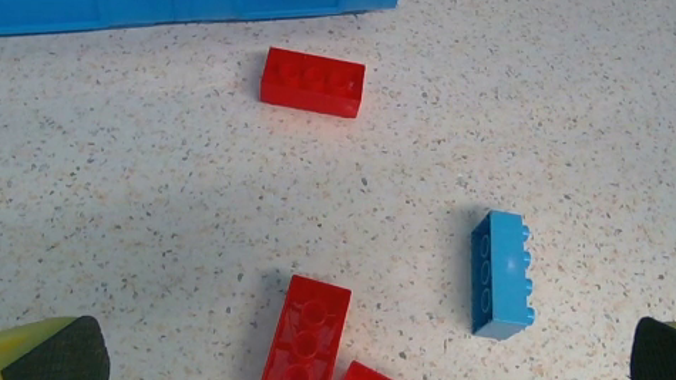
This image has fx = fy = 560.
Using the camera on the wrist, should the hand be nudged up or down to point right at the red lego near (296, 377)?
A) down
B) up
A)
Please say distance from gripper finger tip until the blue lego near (501, 288).
A) 46cm
B) 21cm
B)
Should the TCP slide left or right to align with the red lego near (296, 377)?
A) right
B) left
B)
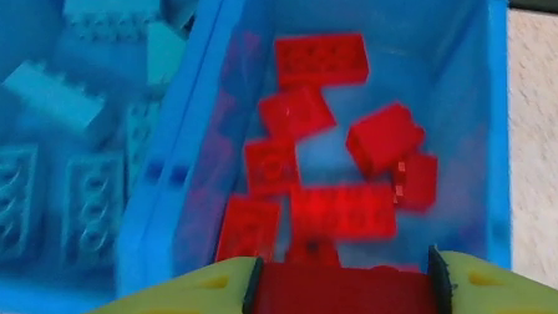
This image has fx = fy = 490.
Please say distance from gripper finger tip until the red lego near (318, 61).
A) 14cm
B) 4cm
C) 7cm
D) 26cm
D)
Should the TCP slide left or right to align with the blue lego near (5, 206)?
A) right
B) left
B)
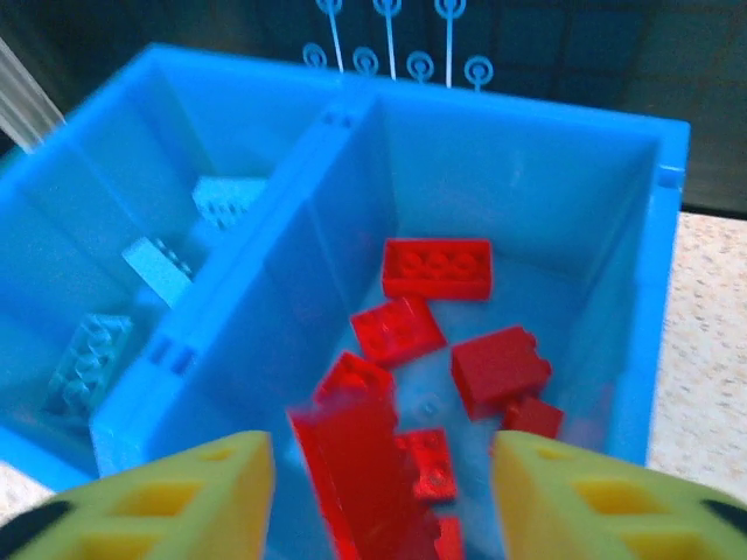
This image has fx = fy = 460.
Please say distance from gripper finger tip until the red lego near (434, 268).
A) 5cm
B) 9cm
C) 19cm
D) 38cm
C)
